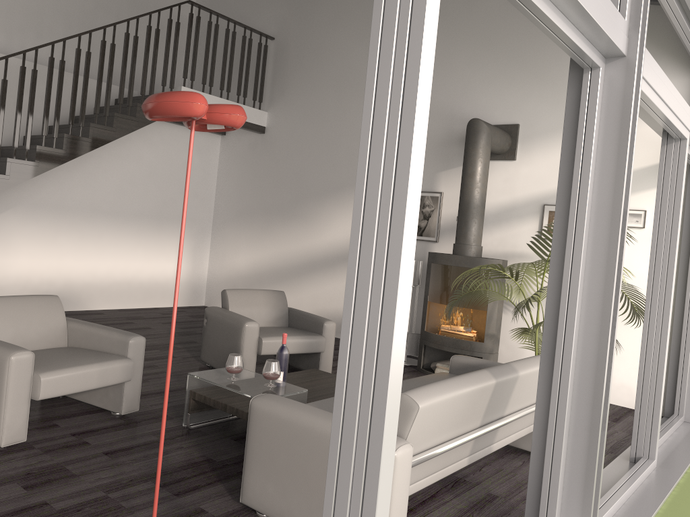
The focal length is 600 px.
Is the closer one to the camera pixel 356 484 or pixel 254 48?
pixel 356 484

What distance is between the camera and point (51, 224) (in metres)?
7.42

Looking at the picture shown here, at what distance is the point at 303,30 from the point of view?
8.38m

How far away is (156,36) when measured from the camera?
7.24m

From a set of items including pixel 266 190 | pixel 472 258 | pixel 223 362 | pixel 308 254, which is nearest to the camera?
pixel 223 362

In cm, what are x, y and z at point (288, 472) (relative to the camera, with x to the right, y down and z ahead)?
(-25, 103, 260)

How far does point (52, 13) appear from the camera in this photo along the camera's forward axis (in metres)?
8.19

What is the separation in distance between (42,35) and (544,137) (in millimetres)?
6692

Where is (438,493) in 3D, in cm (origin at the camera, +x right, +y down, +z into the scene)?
(50, 138, 320)

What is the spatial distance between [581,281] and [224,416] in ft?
8.46

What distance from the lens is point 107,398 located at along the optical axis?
3912mm

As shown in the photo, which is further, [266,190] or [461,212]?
[266,190]

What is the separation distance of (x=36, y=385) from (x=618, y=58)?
335 centimetres

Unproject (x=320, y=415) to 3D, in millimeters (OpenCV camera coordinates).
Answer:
(-106, 778, 2576)

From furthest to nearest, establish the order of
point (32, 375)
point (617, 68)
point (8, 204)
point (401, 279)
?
1. point (8, 204)
2. point (32, 375)
3. point (617, 68)
4. point (401, 279)

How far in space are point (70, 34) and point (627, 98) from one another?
8060 millimetres

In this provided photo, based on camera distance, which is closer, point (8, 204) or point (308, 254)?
point (8, 204)

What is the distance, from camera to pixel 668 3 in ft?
12.6

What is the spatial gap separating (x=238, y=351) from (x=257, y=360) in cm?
103

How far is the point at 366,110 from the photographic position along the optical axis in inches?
56.2

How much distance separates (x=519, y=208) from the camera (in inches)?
246

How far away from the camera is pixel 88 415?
12.7 ft

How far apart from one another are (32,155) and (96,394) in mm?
3429
